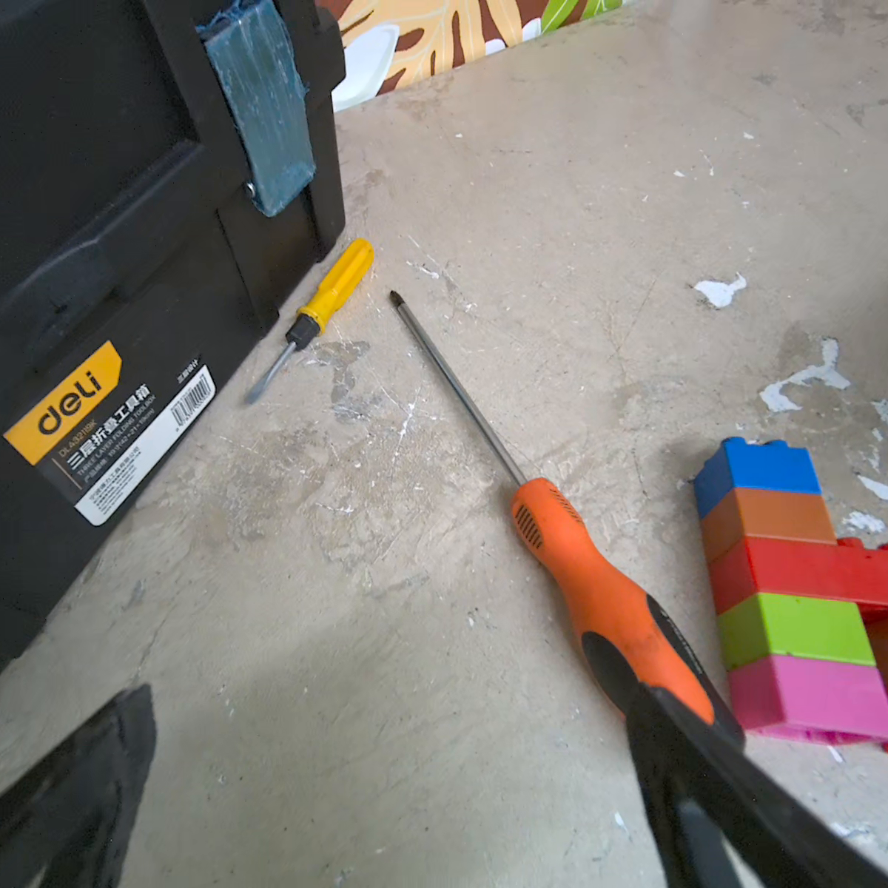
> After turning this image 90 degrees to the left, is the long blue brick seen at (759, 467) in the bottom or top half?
Top
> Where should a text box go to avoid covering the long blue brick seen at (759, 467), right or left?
Left
